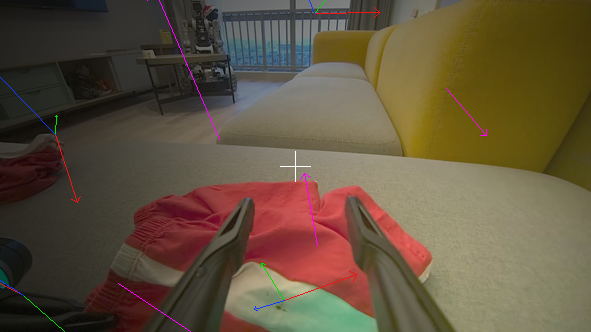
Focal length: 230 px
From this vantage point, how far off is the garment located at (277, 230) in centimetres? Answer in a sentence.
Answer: The distance from the camera to the garment located at (277, 230) is 17 cm.
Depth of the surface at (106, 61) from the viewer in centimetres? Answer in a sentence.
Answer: In this image, the depth of the surface at (106, 61) is roughly 207 cm.
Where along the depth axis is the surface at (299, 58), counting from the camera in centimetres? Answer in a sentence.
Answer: The distance between the lens and the surface at (299, 58) is 372 cm.
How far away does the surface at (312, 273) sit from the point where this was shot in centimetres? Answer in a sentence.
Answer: The surface at (312, 273) is at a depth of 15 cm.
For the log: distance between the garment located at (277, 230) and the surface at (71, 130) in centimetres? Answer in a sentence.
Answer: The surface at (71, 130) lies at a distance from the garment located at (277, 230) of about 244 cm.
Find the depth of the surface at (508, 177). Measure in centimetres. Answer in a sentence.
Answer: The distance between the lens and the surface at (508, 177) is 38 cm.
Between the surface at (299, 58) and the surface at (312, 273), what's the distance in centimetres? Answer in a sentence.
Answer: The 3D distance between the surface at (299, 58) and the surface at (312, 273) comes to 417 cm.
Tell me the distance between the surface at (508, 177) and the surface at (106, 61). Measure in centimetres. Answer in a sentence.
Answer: The straight-line distance between the surface at (508, 177) and the surface at (106, 61) is 296 cm.
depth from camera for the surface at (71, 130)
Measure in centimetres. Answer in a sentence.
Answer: The surface at (71, 130) lies at roughly 176 cm from the camera.
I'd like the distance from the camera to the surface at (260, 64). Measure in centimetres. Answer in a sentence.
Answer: Relative to the camera, the surface at (260, 64) sits at a depth of 390 cm.
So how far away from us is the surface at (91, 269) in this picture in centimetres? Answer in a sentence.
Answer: Measured from the camera, the surface at (91, 269) is 22 cm away.
